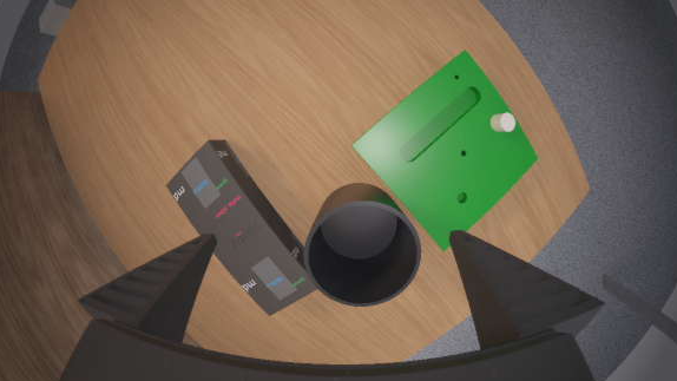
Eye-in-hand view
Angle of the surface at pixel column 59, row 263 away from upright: 0°
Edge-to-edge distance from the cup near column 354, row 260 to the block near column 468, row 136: 4 mm
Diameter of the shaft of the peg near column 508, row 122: 18 mm
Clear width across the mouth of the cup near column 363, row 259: 84 mm
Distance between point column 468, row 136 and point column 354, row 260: 179 mm
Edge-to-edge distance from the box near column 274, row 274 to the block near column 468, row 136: 107 mm
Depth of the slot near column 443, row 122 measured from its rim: 11 mm
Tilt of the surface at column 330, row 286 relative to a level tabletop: 89°
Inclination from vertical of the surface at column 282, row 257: 90°
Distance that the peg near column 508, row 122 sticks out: 19 mm
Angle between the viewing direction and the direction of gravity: 11°
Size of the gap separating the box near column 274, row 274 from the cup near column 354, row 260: 21 mm
